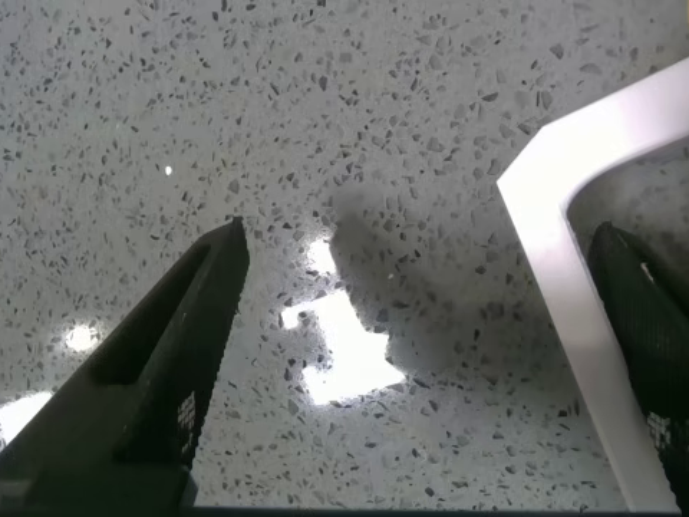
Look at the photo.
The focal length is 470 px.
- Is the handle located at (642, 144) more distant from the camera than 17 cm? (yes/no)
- no
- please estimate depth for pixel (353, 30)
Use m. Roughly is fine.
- 0.15 m or so.
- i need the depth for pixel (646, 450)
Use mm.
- Depth: 100 mm.
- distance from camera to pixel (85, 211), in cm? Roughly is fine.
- 19 cm or so.
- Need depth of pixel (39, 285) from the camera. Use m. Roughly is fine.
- I'd say 0.20 m.
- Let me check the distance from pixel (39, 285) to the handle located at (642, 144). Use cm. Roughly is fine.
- ~22 cm
